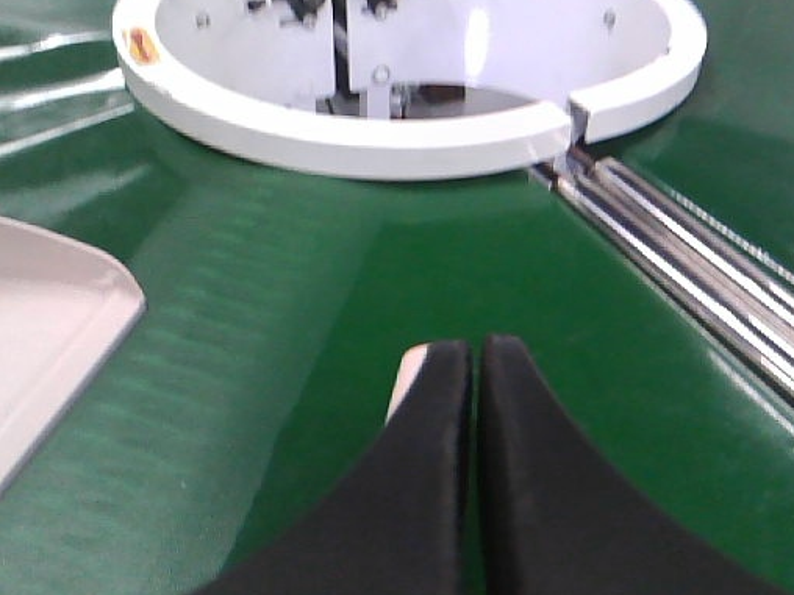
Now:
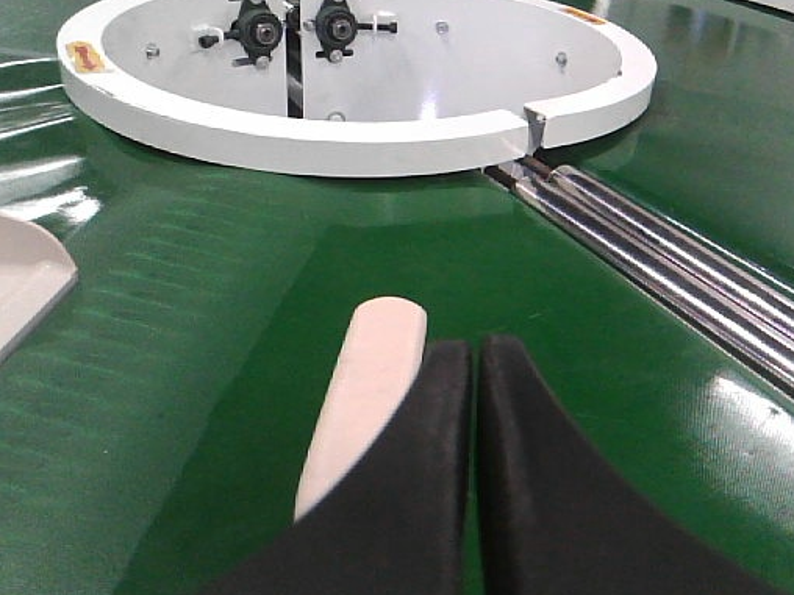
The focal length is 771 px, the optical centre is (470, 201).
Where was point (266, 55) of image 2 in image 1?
[312, 13]
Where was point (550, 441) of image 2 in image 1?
on the gripper
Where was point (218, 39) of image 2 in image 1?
[265, 2]
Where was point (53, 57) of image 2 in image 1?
[109, 34]
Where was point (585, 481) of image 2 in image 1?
on the gripper
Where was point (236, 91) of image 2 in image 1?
[285, 53]
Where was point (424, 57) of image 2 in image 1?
[469, 10]
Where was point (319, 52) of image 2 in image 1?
[364, 7]
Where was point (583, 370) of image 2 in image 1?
[617, 399]
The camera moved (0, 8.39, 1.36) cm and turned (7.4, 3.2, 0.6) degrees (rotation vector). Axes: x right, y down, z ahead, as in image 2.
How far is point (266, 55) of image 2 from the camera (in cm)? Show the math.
Match in image 1: (312, 13)
Lens distortion: small
Corrected for the turn = (312, 13) rotated by (-7.4, -3.2, -0.6) degrees = (269, 116)
Parallax in y = 116 - 55 = 61 px
Pixels from centre = 116 - 201 = -85 px
Depth = (focal length × move down - pixels from centre × move ahead) / parallax = (771 × 8.39 - (-85) × 1.36) / 61 = (6468.69 - (-115.6)) / 61 = 6584.29 / 61 = 107.9 cm
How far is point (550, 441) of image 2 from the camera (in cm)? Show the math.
Match in image 1: it moves with the camera, so can't triangulate
Estimated depth ≈ 8.6 cm
